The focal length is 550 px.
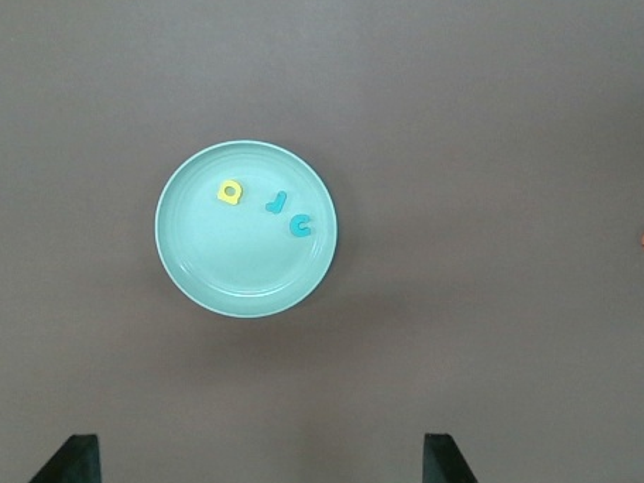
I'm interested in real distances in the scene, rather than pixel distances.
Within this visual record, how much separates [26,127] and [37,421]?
1.165 feet

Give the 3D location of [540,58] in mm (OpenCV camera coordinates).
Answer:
(235, -198, 598)

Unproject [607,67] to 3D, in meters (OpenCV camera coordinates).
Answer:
(0.311, -0.190, 0.605)

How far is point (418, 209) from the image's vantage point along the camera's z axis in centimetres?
62.7

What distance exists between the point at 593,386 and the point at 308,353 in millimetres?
359

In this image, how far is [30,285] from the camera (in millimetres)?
616

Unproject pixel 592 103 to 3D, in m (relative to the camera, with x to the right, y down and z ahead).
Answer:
(0.298, -0.152, 0.613)

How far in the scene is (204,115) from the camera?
0.59m

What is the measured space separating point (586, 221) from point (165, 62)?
0.51m

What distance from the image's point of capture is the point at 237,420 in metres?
0.67

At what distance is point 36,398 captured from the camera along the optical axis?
64.8 cm

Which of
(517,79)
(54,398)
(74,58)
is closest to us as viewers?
(74,58)

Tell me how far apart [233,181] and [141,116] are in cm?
12.1

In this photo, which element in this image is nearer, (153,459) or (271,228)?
(271,228)

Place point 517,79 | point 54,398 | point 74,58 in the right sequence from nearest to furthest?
point 74,58, point 517,79, point 54,398

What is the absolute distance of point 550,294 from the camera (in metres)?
0.66

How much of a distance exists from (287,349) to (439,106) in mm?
329

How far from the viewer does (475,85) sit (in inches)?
23.60

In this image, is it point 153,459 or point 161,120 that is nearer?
point 161,120

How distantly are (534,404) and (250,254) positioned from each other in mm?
401

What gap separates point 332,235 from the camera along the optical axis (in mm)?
602

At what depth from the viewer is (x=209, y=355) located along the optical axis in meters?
0.65

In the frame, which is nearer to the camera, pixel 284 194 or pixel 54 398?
pixel 284 194
